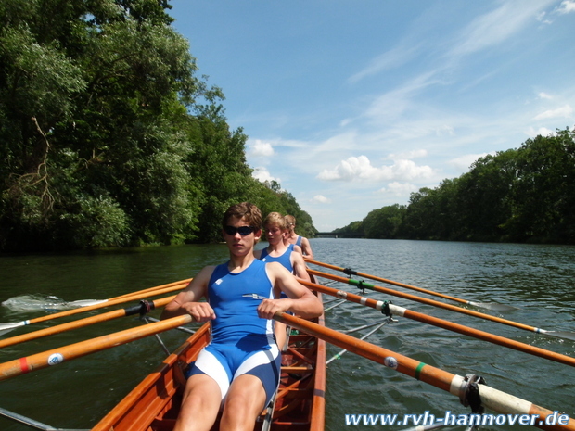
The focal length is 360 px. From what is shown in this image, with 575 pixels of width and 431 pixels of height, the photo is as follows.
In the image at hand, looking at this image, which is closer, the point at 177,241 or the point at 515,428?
the point at 515,428

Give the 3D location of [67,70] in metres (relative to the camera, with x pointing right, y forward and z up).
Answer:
(-8.68, 14.22, 5.70)

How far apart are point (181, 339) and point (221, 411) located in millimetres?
3730

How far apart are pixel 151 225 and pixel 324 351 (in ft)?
72.0

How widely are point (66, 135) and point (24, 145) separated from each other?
293 centimetres

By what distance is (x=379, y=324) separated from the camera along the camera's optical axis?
19.9 ft

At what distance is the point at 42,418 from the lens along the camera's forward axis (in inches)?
143

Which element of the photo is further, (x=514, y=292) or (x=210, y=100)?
(x=210, y=100)

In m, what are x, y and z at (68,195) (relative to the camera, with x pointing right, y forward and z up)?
(-10.31, 16.95, 0.96)

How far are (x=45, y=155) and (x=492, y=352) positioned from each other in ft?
60.2

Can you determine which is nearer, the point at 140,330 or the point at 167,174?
the point at 140,330

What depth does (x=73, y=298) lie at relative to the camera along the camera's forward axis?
28.0 ft

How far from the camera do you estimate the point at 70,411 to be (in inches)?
149

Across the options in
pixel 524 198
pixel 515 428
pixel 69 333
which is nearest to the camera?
pixel 515 428

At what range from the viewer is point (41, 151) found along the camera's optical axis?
55.0 ft

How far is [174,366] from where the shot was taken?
3.49 meters

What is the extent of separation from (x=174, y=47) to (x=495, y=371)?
17338 millimetres

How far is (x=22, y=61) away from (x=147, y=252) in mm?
12056

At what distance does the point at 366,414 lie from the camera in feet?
13.3

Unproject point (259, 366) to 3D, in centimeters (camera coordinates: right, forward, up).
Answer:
(-21, 269, -113)

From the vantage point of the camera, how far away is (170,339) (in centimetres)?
628

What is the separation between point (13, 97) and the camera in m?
14.3

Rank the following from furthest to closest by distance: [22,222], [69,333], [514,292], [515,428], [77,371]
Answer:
1. [22,222]
2. [514,292]
3. [69,333]
4. [77,371]
5. [515,428]
